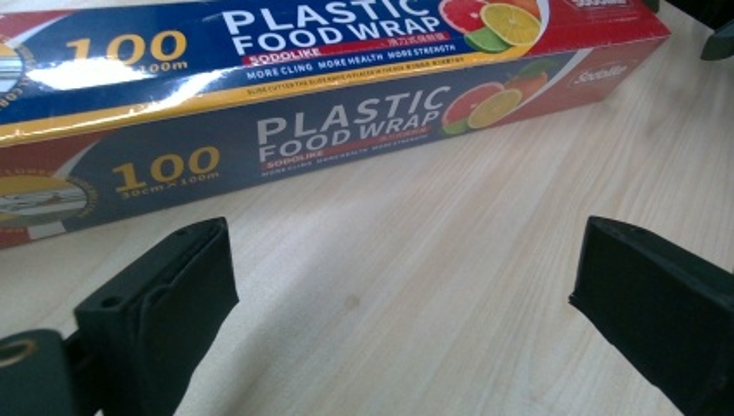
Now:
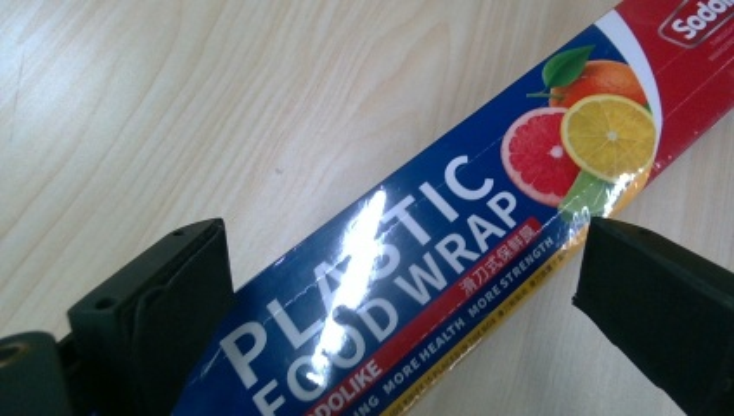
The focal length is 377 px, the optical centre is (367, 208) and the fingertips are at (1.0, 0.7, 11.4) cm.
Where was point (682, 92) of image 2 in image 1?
[564, 23]
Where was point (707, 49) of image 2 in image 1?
[586, 13]
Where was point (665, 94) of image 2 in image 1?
[552, 19]
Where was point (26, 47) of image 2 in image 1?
out of view
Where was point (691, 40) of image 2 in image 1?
[579, 7]
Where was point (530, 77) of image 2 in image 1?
out of view
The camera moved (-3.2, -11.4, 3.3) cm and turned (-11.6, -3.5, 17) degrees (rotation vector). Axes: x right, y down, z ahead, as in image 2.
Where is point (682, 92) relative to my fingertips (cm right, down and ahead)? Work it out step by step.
Same point in image 1: (564, 23)
Lens distortion: small
Without the rotation = (564, 23) rotated by (11.6, 3.5, -17) degrees = (539, -158)
Shift in y = -158 − 92 = -250 px
Pixels from centre = -158 − 208 = -366 px
Depth = (focal length × move down − pixels from centre × move ahead) / shift = (377 × (-11.4) − (-366) × 3.3) / (-250) = (-4297.8 − (-1207.8)) / (-250) = -3090 / (-250) = 12.4 cm
Right of the camera = (x − centre x) × depth / focal length = (682 − 367) × 12.4 / 377 = 10.4 cm
Down from the camera = (y − centre y) × depth / focal length = (92 − 208) × 12.4 / 377 = -3.8 cm
From the fingertips = (right, down, depth) − fingertips = (10.4, -3.8, 12.4) − (1.0, 0.7, 11.4) = (9.4, -4.5, 1.0) cm
If I closed now, would that point be between the fingertips? no
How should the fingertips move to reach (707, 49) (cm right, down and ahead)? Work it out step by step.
Same point in image 1: (586, 13)
Lens distortion: small
Without the rotation = (586, 13) rotated by (11.6, 3.5, -17) degrees = (563, -182)
Shift in y = -182 − 49 = -231 px
Pixels from centre = -182 − 208 = -390 px
Depth = (focal length × move down − pixels from centre × move ahead) / shift = (377 × (-11.4) − (-390) × 3.3) / (-231) = (-4297.8 − (-1287)) / (-231) = -3010.8 / (-231) = 13.0 cm
Right of the camera = (x − centre x) × depth / focal length = (707 − 367) × 13.0 / 377 = 11.7 cm
Down from the camera = (y − centre y) × depth / focal length = (49 − 208) × 13.0 / 377 = -5.5 cm
From the fingertips = (right, down, depth) − fingertips = (11.7, -5.5, 13.0) − (1.0, 0.7, 11.4) = (10.7, -6.2, 1.6) cm
If I closed now, would that point be between the fingertips? no
